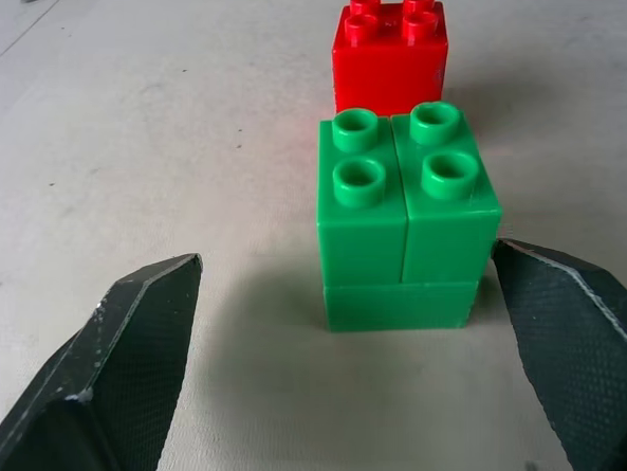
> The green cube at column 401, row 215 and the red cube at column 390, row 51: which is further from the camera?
The red cube.
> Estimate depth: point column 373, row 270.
85 millimeters.
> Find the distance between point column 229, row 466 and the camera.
83 millimeters.
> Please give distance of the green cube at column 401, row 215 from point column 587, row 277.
33 millimeters.
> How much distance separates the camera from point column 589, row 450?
64 millimeters.
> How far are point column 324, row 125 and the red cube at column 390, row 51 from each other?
38 millimeters.
